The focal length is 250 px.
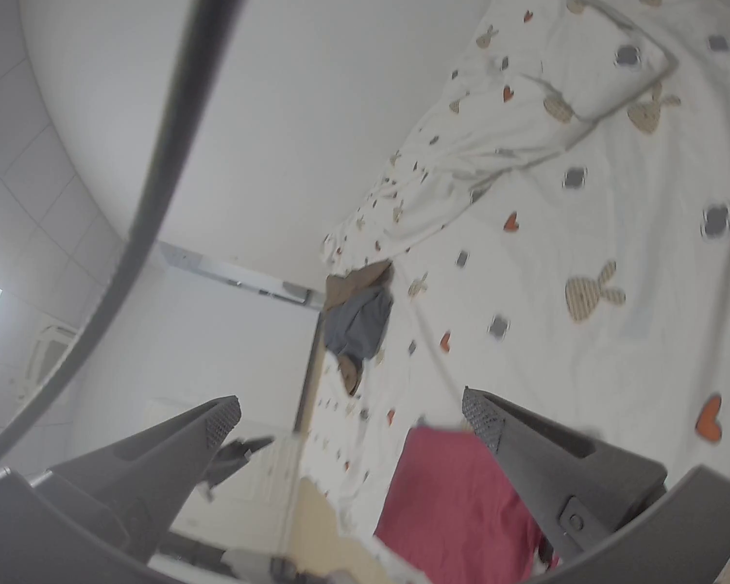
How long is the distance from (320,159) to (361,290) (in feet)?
2.42

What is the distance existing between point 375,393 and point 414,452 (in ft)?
1.16

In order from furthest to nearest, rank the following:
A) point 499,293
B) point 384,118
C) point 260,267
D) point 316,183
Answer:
1. point 260,267
2. point 316,183
3. point 384,118
4. point 499,293

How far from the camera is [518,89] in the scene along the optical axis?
364mm

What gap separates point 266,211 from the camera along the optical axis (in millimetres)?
1582

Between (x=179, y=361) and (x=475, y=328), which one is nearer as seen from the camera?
(x=475, y=328)

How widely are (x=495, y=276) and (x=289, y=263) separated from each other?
78.08 inches

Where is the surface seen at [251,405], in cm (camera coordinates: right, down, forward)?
(-135.1, 139.1, 275.1)

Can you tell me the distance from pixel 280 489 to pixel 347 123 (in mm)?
3250

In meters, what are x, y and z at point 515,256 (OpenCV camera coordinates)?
(0.263, -0.060, 0.402)

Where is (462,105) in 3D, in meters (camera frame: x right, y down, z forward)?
(0.276, -0.509, 0.566)

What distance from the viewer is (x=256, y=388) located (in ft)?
9.46

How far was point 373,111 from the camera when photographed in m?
0.89

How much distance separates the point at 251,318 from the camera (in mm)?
3262

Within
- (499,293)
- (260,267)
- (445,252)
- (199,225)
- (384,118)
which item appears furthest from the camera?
(260,267)

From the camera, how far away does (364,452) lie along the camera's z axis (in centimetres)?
66.9

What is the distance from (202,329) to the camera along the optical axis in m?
2.95

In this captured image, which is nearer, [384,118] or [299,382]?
[384,118]

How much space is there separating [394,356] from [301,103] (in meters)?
1.05

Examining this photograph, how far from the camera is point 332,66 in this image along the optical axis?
2.388 feet

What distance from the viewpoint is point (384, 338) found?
0.80 m

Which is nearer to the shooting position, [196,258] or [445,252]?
[445,252]

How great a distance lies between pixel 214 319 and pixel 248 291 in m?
0.63
